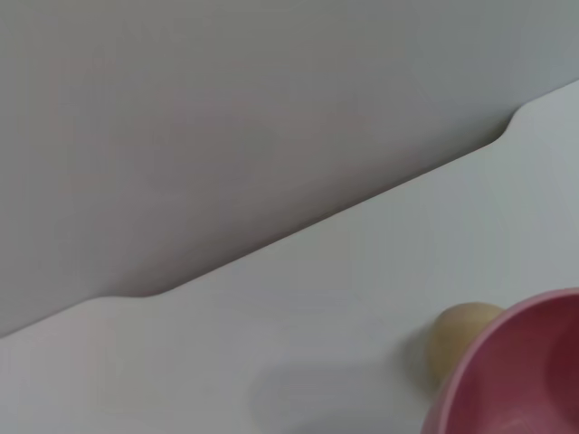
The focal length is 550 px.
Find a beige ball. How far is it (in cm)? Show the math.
Pixel: (454, 337)
Edges: (427, 365), (480, 302)
Size in the image = sqrt((480 - 427)**2 + (365 - 302)**2) = 82 px
Physical size ~ 5.0 cm
Depth = focal length * physical size / size in the image = 550 * 5.0 / 82 = 33.5 cm
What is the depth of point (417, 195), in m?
0.452
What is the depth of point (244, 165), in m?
0.396
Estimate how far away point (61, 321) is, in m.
0.413
